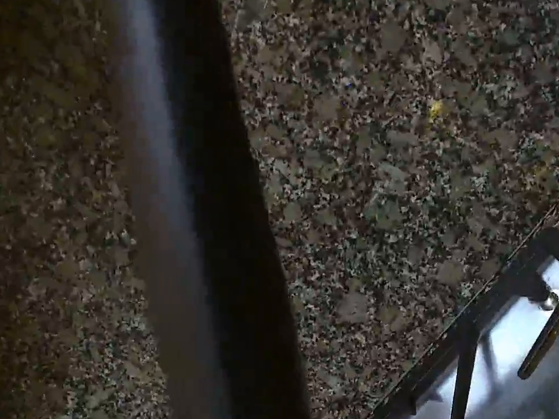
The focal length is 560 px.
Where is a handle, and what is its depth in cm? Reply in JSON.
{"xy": [208, 252], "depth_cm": 8.2}
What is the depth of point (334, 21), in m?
0.392
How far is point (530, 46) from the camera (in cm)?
39.2
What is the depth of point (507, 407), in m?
0.329
